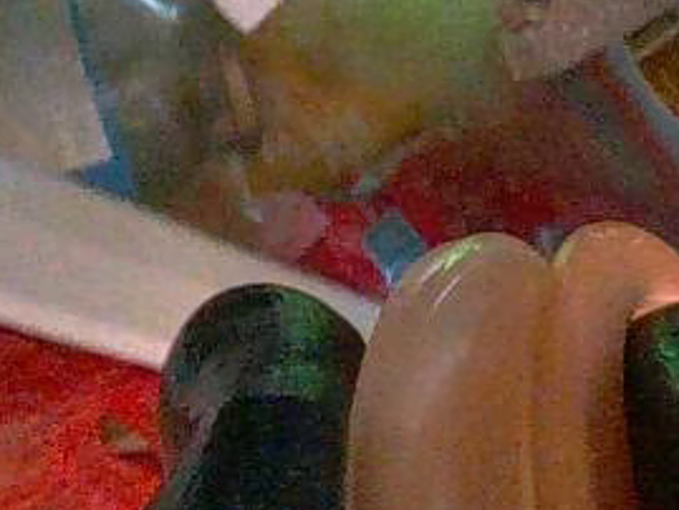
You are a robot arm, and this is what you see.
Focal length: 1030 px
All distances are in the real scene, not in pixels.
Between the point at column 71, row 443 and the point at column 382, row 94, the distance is 19cm.
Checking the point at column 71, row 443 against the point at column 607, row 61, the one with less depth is the point at column 71, row 443.
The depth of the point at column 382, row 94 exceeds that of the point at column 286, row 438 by 37cm.
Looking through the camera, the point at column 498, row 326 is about 9cm away.
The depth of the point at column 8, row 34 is 35cm.
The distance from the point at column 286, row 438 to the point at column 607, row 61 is 49cm.
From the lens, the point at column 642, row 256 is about 10cm away.
